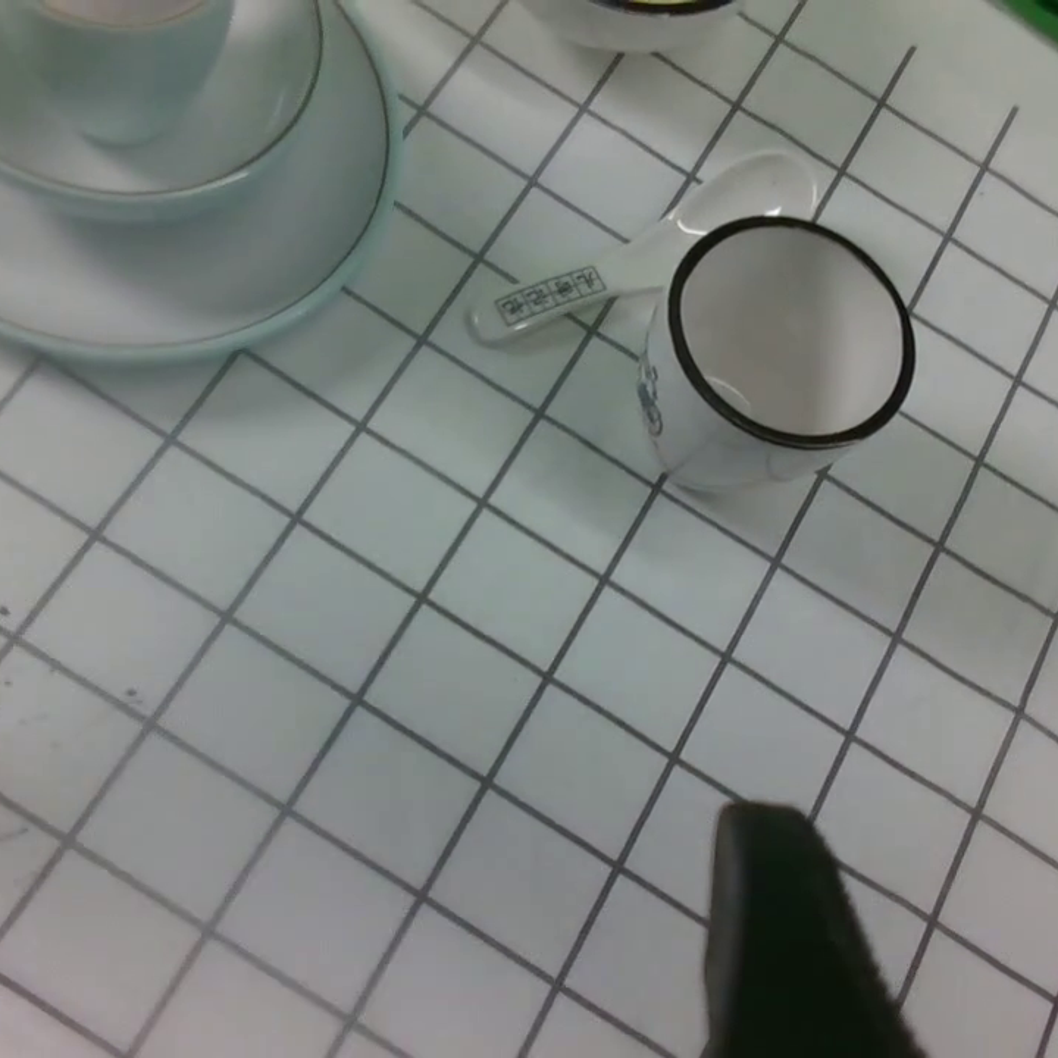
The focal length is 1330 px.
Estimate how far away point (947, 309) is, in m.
0.520
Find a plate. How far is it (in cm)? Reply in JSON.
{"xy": [97, 291], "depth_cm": 43.2}
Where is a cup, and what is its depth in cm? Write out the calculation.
Pixel: (783, 347)
Edges: (641, 367), (911, 328)
Size in pixels = √((911 - 641)² + (367 - 328)²) = 273 px
True size ≈ 8.5 cm
Distance = focal length · true size / size in pixels = 1330 · 8.5 / 273 = 41.4 cm
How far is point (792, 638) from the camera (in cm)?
45.9
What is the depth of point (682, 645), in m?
0.450
